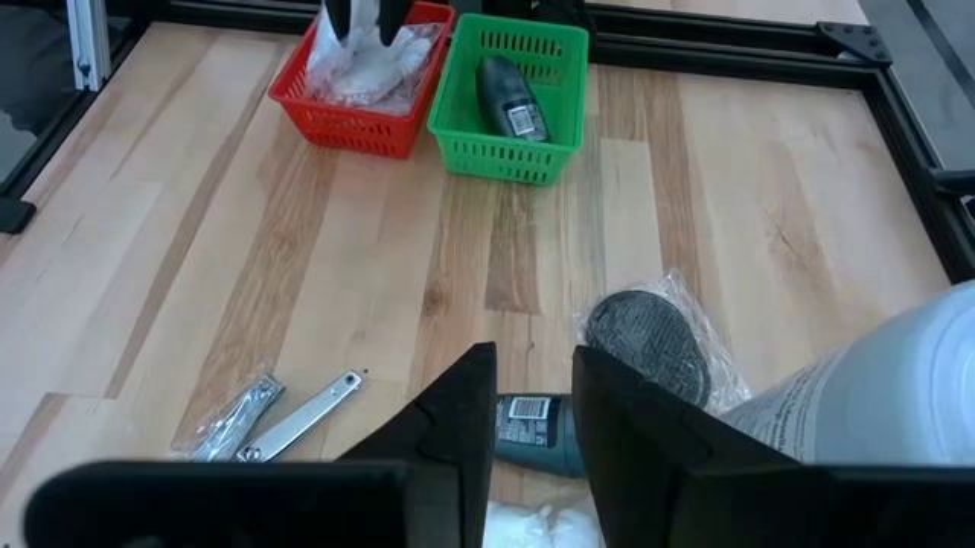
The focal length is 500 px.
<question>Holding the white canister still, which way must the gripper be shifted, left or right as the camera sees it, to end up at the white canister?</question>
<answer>right</answer>
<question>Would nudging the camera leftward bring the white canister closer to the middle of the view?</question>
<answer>no</answer>
